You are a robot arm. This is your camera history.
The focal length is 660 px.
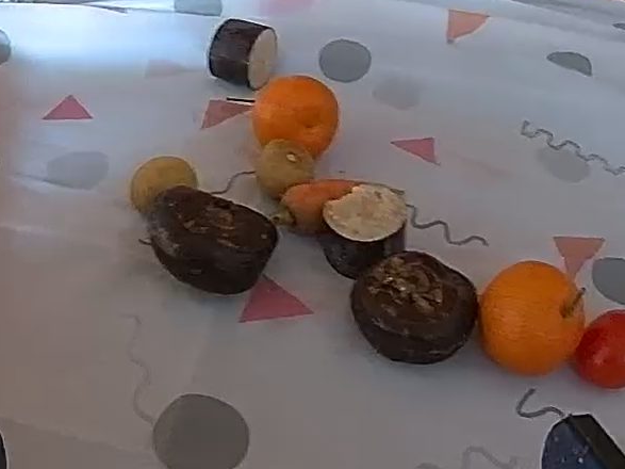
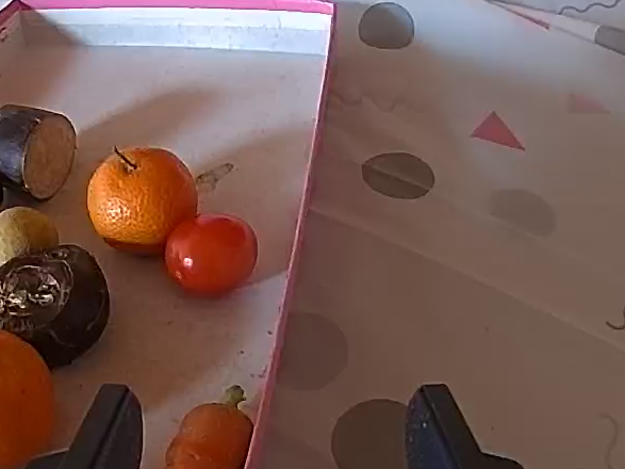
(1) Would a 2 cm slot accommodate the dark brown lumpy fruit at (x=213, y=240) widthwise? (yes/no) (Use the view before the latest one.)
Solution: No.
